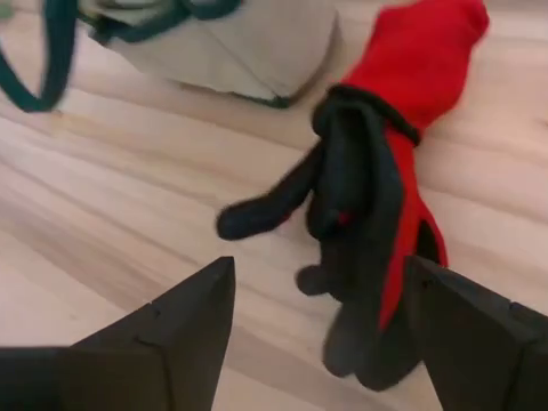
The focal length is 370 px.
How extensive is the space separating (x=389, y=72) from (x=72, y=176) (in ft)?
0.867

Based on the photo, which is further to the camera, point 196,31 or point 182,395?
point 196,31

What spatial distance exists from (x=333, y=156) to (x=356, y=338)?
8.0cm

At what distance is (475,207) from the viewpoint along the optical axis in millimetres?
192

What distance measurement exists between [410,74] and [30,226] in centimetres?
31.4

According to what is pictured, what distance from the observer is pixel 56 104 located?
188 mm

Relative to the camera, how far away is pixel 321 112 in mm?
178

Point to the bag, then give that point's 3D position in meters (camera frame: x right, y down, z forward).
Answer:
[233, 51], at (-0.020, -0.076, 0.183)

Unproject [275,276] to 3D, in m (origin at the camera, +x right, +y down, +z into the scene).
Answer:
(0.001, 0.043, 0.223)

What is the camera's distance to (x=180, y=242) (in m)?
0.254

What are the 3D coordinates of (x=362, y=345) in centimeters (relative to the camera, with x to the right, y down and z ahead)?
(3.4, 5.4, 14.1)

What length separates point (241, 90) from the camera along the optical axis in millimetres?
235

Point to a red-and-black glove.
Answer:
(386, 194)

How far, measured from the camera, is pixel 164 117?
28.9 cm

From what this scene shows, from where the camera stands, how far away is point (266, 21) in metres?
0.172

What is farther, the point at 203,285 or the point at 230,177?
the point at 230,177

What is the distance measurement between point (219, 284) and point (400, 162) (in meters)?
0.107

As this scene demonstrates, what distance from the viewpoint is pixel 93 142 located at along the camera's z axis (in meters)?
0.312

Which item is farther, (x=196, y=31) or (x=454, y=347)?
(x=196, y=31)
